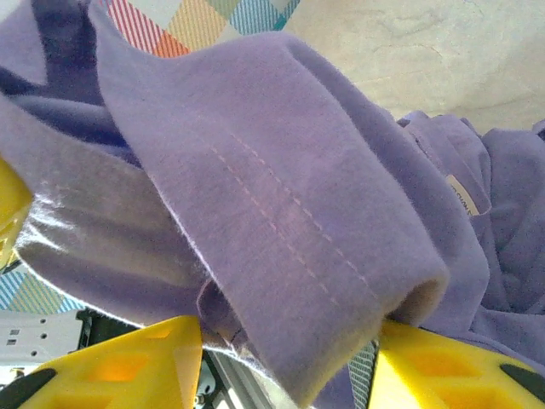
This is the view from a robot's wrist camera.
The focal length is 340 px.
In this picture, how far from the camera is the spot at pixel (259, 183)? 72 mm
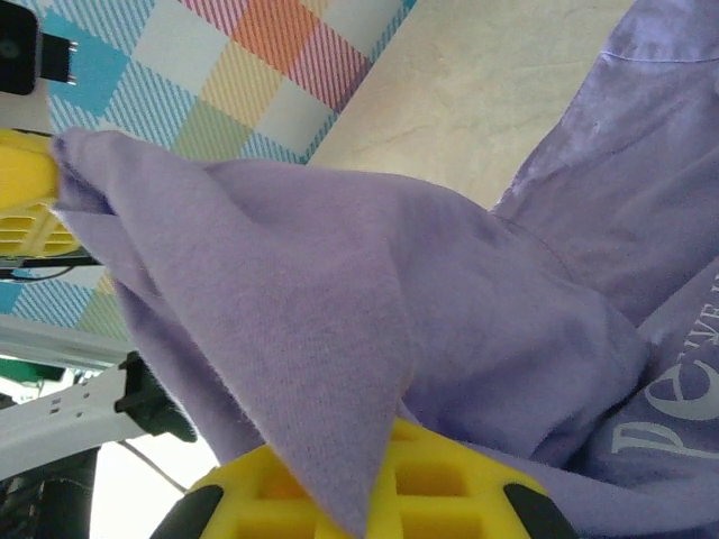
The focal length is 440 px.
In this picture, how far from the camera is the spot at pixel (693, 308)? 207 mm
